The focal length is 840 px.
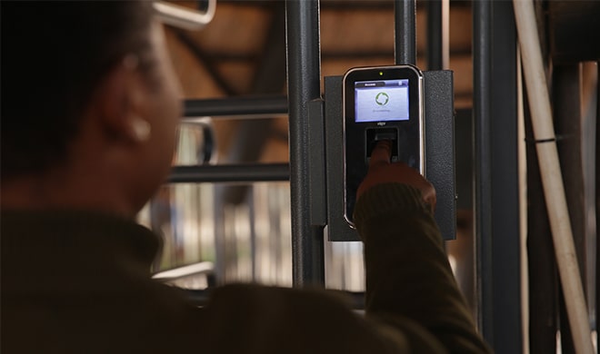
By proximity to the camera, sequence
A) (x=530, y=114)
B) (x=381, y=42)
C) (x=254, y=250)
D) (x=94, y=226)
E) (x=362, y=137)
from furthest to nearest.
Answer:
1. (x=381, y=42)
2. (x=254, y=250)
3. (x=530, y=114)
4. (x=362, y=137)
5. (x=94, y=226)

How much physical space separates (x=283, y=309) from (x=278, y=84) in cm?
531

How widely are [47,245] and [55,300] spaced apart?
37 mm

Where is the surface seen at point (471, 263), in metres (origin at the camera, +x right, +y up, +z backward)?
(0.67, -0.34, -3.28)

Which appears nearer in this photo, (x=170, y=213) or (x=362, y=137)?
(x=362, y=137)

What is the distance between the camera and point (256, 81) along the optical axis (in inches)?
232

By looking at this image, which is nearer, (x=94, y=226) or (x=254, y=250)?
(x=94, y=226)

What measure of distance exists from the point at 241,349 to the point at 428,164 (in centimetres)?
52

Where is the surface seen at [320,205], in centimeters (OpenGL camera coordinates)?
(3, -4, -108)

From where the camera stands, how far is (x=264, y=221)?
5.61 metres

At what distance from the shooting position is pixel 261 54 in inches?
232

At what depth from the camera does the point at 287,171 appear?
1394mm

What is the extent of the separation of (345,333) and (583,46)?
78cm

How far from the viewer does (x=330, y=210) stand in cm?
108

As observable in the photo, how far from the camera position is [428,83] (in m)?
1.05

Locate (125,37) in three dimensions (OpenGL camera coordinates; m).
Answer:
(-0.12, 0.10, -0.58)

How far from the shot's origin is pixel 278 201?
493 cm

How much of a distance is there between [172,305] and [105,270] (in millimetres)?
59

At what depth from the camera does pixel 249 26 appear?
5.78 meters

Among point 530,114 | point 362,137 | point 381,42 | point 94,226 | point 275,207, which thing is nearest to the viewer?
point 94,226

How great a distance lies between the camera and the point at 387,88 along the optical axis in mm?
1044

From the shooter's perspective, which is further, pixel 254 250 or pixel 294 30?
pixel 254 250

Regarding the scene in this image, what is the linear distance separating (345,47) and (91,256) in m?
5.30
